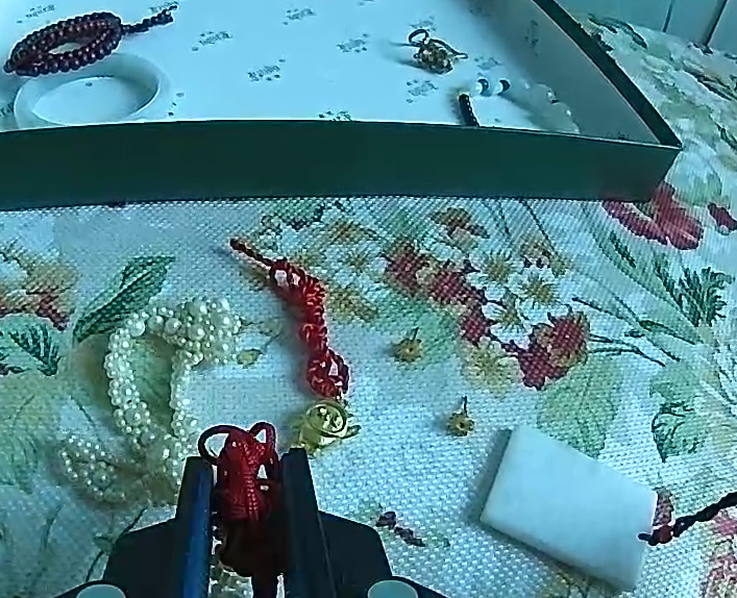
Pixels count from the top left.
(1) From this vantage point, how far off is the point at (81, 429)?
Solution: 163 mm
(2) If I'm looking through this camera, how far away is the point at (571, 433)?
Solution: 197 mm
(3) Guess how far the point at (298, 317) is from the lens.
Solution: 204 mm
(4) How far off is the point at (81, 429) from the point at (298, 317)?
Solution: 77 mm
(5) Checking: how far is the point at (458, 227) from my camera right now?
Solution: 250 mm
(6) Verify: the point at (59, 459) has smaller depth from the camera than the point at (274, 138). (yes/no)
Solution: yes
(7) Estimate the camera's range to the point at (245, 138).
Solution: 210 mm
